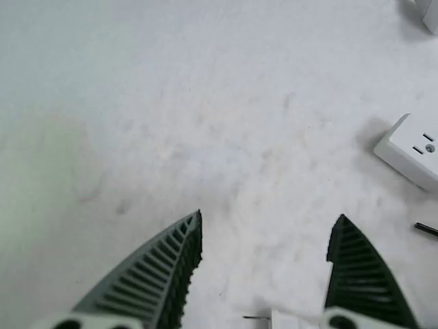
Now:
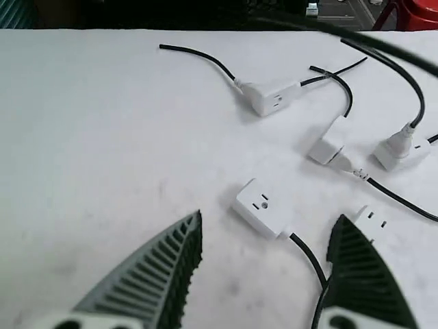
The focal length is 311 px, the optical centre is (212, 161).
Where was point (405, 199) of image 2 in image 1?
out of view
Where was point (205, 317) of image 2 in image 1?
[320, 266]
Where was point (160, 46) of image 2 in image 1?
out of view
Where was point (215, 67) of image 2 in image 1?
out of view
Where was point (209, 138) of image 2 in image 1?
[357, 52]
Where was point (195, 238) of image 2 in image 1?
on the gripper
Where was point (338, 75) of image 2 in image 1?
out of view
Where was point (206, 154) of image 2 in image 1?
[350, 73]
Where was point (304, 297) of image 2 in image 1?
out of view
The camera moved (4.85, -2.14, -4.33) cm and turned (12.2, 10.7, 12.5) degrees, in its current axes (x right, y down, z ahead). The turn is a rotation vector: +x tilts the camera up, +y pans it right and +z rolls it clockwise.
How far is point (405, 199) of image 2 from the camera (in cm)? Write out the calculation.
Match in image 1: out of view, so can't triangulate
Estimated depth ≈ 26.4 cm
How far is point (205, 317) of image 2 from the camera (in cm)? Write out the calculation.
Match in image 1: (320, 266)
Lens distortion: small
Corrected for the turn = (320, 266) rotated by (-12.2, -10.7, -12.5) degrees = (293, 316)
Shift in x = 293 - 205 = 88 px
Pixels from centre = 293 - 212 = 81 px
Depth = (focal length × move right - pixels from centre × move ahead) / shift = (311 × 4.85 - 81 × (-4.33)) / 88 = (1508.35 - (-350.73)) / 88 = 1859.08 / 88 = 21.1 cm
